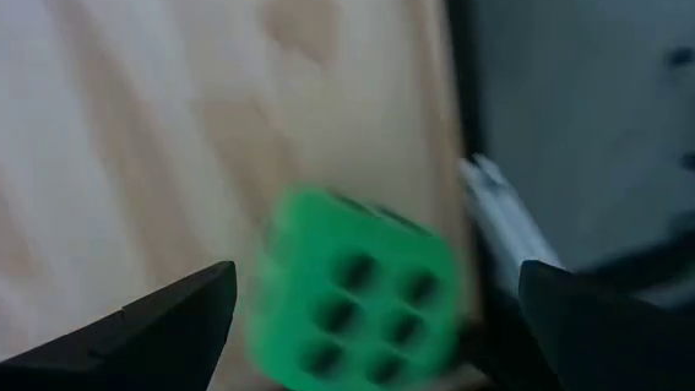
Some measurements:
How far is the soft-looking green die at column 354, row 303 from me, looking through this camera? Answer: 6.1 inches
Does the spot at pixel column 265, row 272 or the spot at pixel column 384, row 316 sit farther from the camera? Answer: the spot at pixel column 265, row 272
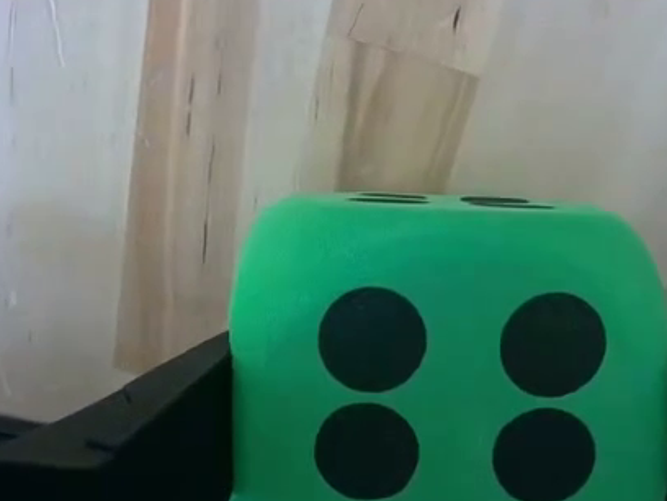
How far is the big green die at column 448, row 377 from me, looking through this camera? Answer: 3.2 inches
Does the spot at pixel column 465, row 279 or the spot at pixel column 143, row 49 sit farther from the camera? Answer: the spot at pixel column 143, row 49
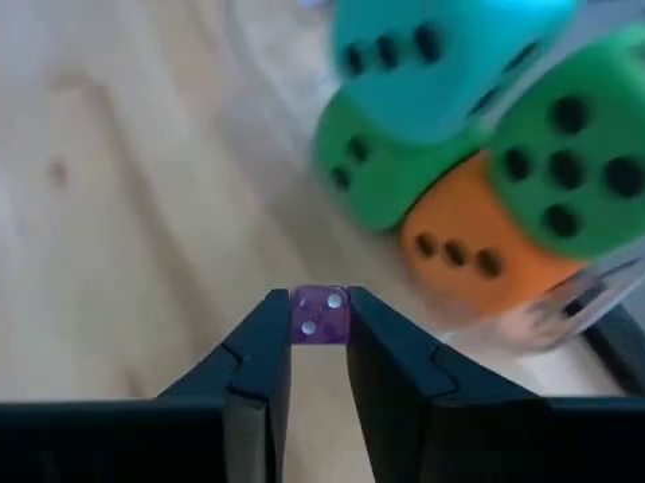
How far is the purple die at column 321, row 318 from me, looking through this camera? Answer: 4.0 inches
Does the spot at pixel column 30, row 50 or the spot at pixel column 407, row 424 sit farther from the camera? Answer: the spot at pixel column 30, row 50
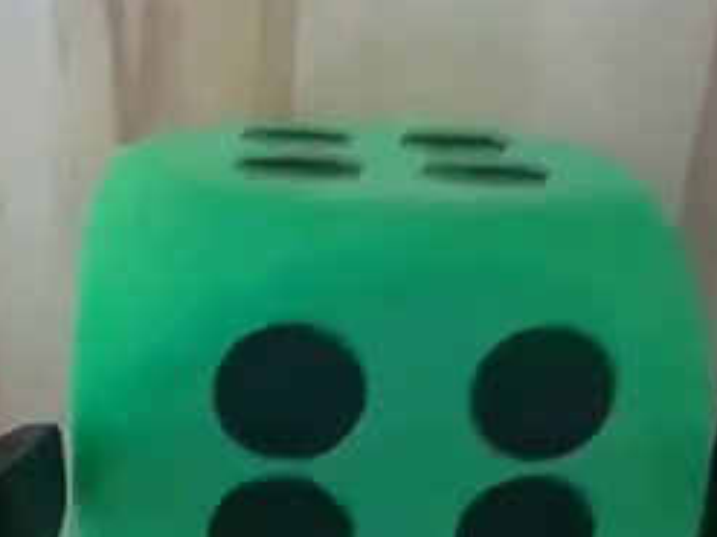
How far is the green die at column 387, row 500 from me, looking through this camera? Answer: 4.3 inches
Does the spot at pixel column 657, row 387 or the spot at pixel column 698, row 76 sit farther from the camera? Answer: the spot at pixel column 698, row 76
